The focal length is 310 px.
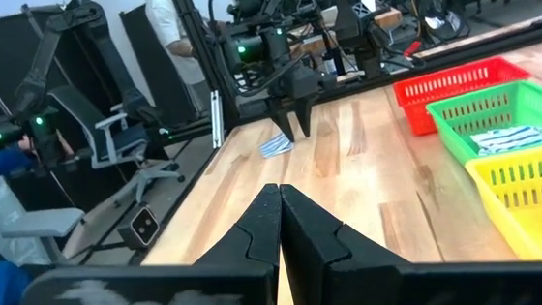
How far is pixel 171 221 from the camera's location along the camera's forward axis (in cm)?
50.2

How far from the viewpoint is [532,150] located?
28.0 centimetres

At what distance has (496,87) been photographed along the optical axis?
0.404 meters

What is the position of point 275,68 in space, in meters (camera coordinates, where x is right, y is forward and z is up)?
(0.007, 0.531, 0.142)

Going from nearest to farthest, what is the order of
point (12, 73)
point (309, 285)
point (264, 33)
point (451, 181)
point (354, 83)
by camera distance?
point (309, 285) → point (451, 181) → point (264, 33) → point (354, 83) → point (12, 73)

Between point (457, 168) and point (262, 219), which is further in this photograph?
point (457, 168)

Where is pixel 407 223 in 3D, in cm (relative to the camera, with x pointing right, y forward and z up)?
(14.1, 33.2, -7.3)

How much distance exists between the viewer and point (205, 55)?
76.5 centimetres

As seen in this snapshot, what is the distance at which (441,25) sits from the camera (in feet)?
11.534

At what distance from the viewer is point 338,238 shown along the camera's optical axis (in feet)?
0.225

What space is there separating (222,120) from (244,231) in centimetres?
72.7

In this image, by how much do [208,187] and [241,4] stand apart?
1.057 ft

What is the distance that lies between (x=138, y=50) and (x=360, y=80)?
3318mm

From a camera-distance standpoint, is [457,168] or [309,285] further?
[457,168]

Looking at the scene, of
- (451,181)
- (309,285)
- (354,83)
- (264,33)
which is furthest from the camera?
(354,83)

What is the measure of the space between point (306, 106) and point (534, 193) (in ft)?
1.162

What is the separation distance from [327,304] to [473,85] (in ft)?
1.845

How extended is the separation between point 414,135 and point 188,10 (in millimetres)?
569

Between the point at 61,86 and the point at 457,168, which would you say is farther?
the point at 61,86

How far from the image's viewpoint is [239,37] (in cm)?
50.5

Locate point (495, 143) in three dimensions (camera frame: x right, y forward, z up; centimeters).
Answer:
(25.4, 36.8, 1.0)

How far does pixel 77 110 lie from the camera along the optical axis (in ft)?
8.329

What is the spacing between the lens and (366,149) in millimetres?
493
